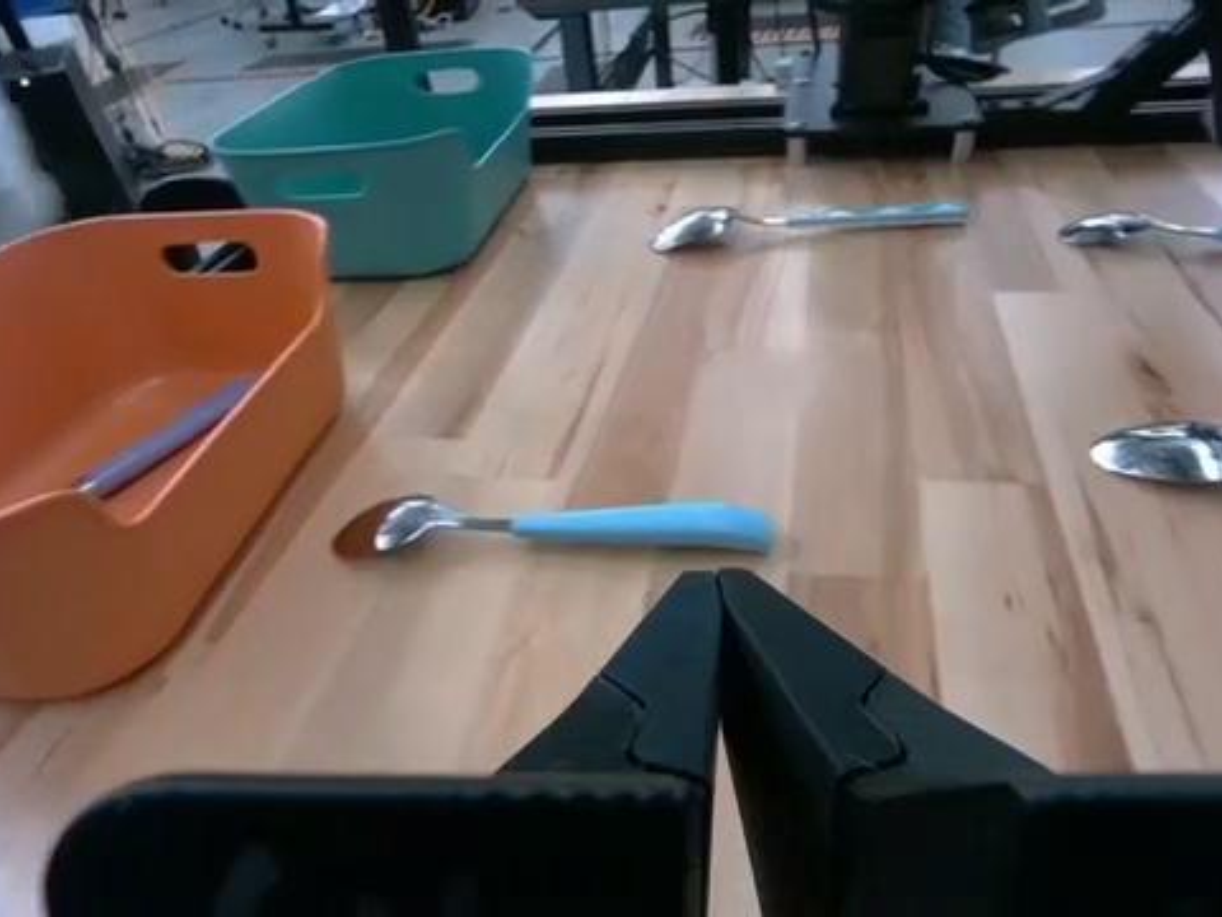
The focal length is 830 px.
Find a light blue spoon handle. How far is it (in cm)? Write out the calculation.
Pixel: (729, 526)
Edges: (518, 517), (770, 528)
Size in the image = √((770 − 518)² + (528 − 517)²) = 252 px
Physical size ≈ 8.6 cm
Distance = focal length × physical size ÷ size in the image = 830 × 8.6 ÷ 252 = 28.3 cm
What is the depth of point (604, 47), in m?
1.705
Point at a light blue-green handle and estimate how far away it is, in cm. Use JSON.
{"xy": [943, 212], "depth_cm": 45.6}
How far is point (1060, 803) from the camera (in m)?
0.036
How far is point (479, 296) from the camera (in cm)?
44.2
